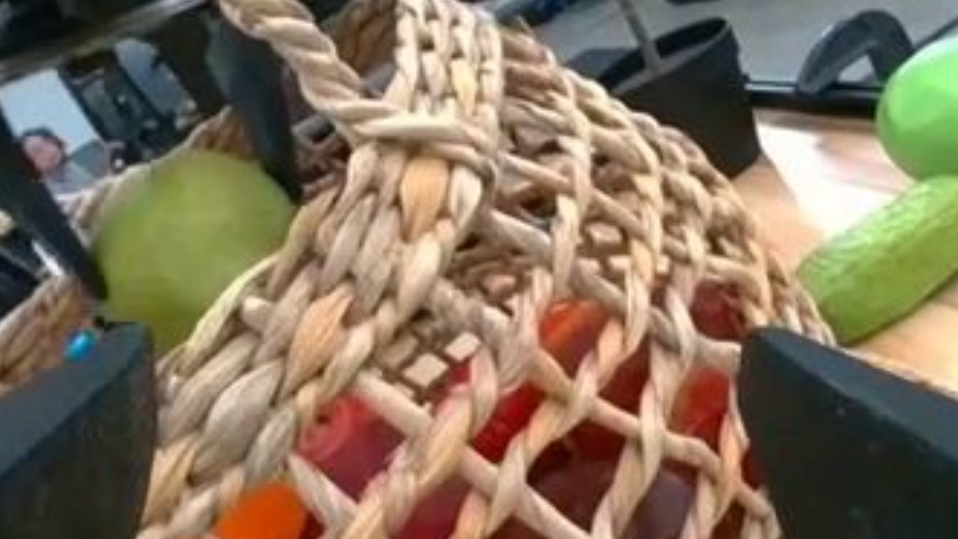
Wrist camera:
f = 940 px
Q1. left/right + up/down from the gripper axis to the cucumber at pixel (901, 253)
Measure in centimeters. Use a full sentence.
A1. To line the gripper up with the cucumber at pixel (901, 253) in its own frame, it should move 23.5cm to the right and 12.1cm down.

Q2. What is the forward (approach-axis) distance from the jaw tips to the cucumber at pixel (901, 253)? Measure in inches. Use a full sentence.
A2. Along the gripper's pointing direction, the cucumber at pixel (901, 253) lies ahead of the fingertips by 11.9in.

